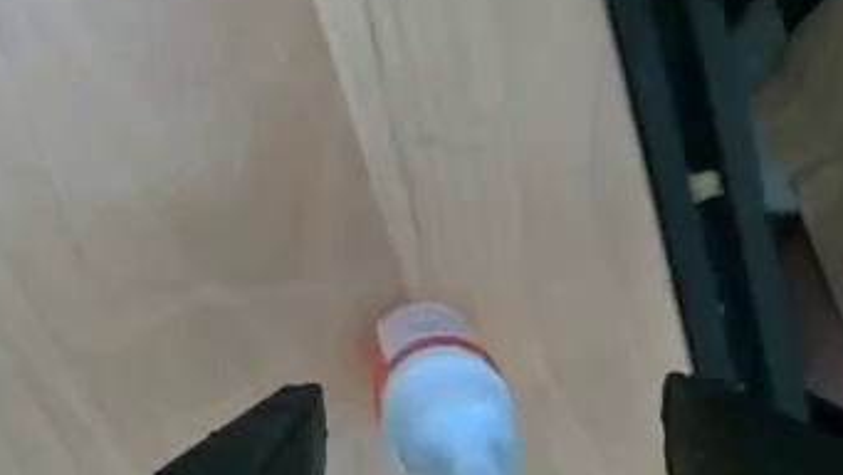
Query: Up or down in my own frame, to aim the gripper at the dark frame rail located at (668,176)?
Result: up
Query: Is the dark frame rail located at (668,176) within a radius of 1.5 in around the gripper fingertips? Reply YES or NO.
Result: NO
